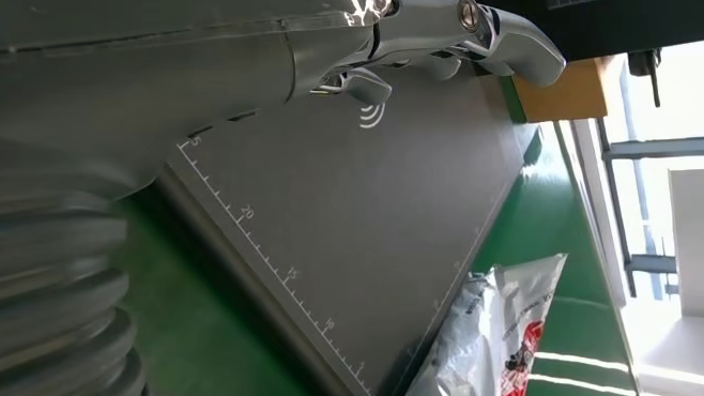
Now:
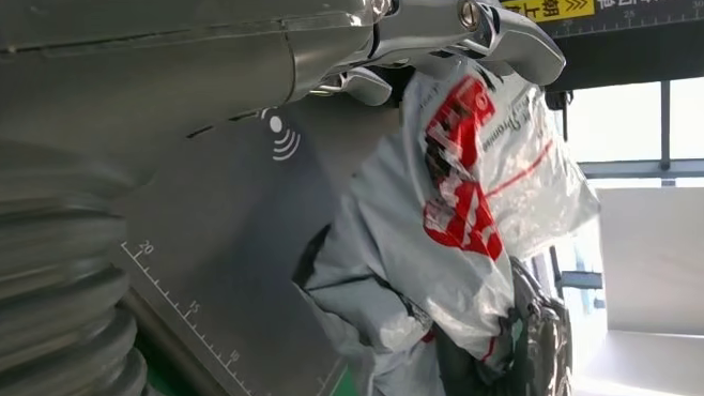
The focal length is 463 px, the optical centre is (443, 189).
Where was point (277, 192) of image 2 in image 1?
[364, 160]
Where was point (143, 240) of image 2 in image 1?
[246, 204]
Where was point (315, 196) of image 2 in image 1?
[399, 165]
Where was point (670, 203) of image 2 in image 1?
out of view
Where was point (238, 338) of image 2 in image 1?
[332, 306]
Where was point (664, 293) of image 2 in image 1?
out of view
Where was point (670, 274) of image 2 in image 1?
out of view
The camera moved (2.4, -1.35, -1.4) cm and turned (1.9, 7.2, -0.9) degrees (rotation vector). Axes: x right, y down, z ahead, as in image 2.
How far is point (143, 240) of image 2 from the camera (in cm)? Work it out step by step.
In image 1: (246, 204)
Lens distortion: small
Without the rotation = (246, 204) rotated by (-1.9, -7.2, 0.9) degrees = (172, 217)
Parallax in x = 172 - 143 = 29 px
Pixels from centre = 172 - 443 = -271 px
Depth = (focal length * move right - pixels from centre * move ahead) / parallax = (463 * 2.4 - (-271) * (-1.4)) / 29 = (1111.2 - 379.4) / 29 = 731.8 / 29 = 25.2 cm
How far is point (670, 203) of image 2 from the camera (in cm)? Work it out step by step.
In image 1: out of view, so can't triangulate
Depth by eye ~ 268.1 cm
